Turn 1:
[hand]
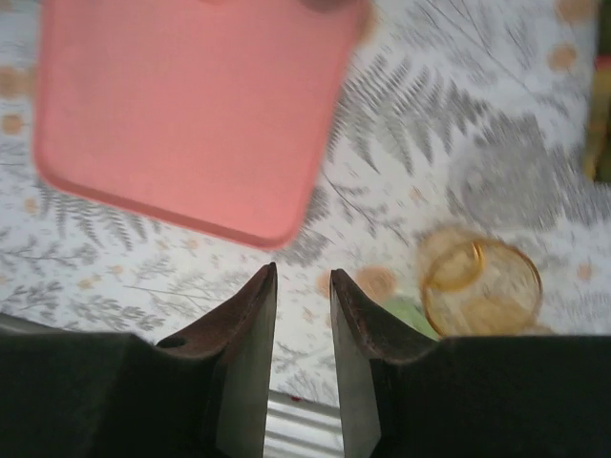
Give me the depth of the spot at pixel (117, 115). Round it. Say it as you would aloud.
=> thirty-five centimetres
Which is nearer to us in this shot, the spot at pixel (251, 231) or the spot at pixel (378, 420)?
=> the spot at pixel (378, 420)
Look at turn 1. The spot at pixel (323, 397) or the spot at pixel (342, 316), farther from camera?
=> the spot at pixel (323, 397)
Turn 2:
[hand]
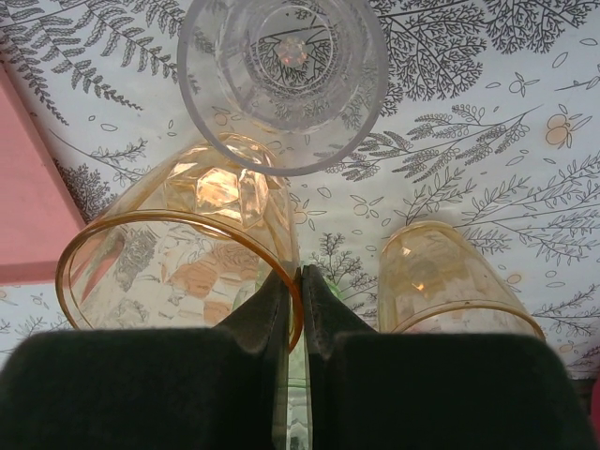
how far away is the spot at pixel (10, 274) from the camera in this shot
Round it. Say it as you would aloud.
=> twenty-five centimetres
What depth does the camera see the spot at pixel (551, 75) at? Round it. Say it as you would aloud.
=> seventeen centimetres
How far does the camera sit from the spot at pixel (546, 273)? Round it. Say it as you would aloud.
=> twenty-four centimetres
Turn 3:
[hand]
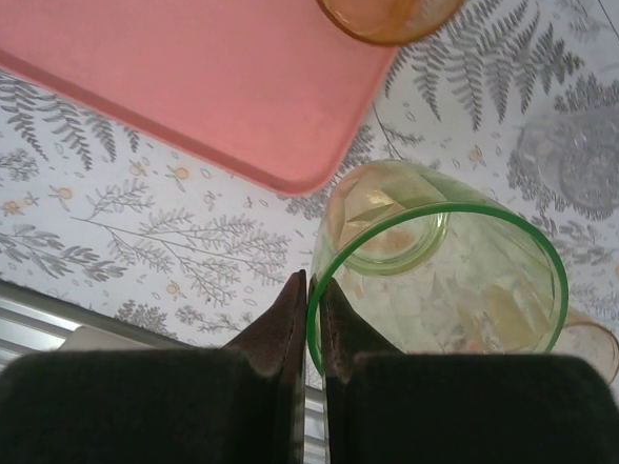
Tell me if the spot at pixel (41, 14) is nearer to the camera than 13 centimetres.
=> no
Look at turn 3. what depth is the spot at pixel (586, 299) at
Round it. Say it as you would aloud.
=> thirty-six centimetres
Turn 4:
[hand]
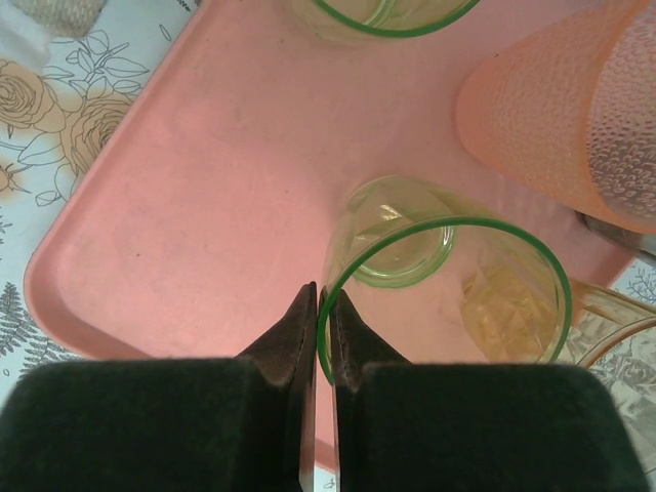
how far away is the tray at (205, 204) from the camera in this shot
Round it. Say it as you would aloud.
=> twenty centimetres
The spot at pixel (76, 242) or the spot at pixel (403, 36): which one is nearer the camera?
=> the spot at pixel (403, 36)
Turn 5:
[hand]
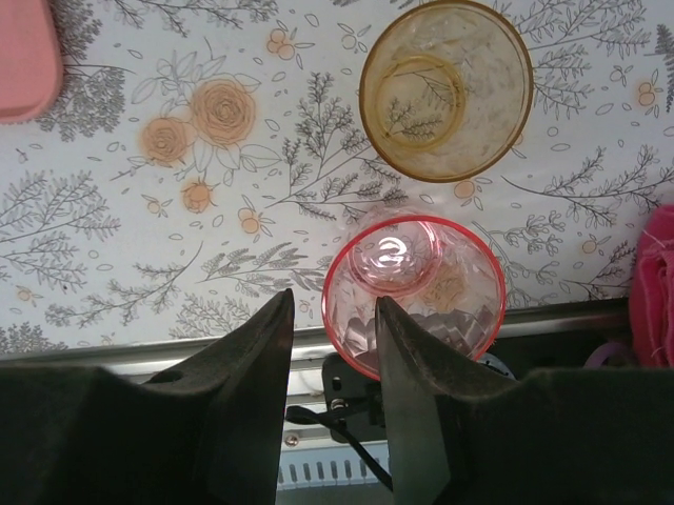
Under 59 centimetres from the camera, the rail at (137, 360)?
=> yes
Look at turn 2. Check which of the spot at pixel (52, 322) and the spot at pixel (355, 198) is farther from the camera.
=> the spot at pixel (52, 322)
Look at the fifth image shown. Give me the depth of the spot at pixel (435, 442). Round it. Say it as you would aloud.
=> six centimetres
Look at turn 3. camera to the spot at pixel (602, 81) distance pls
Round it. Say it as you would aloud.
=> thirty centimetres
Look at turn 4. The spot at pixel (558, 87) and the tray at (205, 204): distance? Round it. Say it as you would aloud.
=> fifteen centimetres
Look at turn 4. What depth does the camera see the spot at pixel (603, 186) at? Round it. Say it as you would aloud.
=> twelve centimetres
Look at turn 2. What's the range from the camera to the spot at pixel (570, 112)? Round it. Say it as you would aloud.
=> eighteen centimetres
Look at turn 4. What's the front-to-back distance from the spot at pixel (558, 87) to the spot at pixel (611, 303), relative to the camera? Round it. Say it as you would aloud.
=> five centimetres
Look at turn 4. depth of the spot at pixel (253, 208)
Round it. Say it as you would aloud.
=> twenty centimetres
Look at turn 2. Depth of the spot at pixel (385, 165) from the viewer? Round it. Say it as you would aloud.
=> twenty centimetres
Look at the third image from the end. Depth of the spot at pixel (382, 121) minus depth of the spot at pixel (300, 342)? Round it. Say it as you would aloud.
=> twenty-one centimetres
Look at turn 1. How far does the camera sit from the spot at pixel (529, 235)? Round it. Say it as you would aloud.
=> thirty-four centimetres
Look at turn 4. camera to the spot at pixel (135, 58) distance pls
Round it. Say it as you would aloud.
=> seventeen centimetres
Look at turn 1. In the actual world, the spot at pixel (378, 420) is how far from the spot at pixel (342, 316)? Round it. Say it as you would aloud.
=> four centimetres
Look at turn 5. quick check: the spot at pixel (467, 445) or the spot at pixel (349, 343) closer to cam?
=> the spot at pixel (467, 445)
